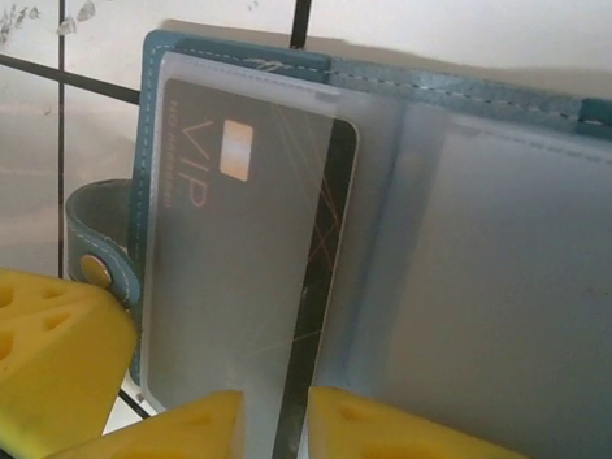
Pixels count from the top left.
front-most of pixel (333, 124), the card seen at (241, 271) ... pixel (333, 124)
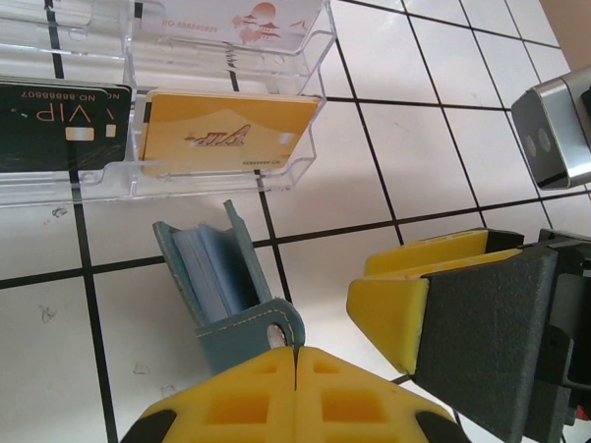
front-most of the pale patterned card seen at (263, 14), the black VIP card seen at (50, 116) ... the black VIP card
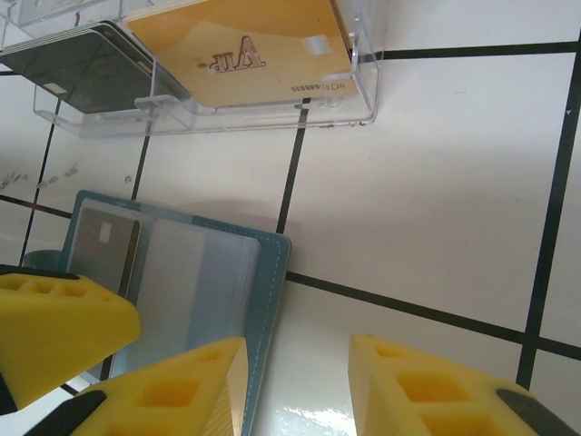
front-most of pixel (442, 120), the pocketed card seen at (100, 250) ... pixel (442, 120)
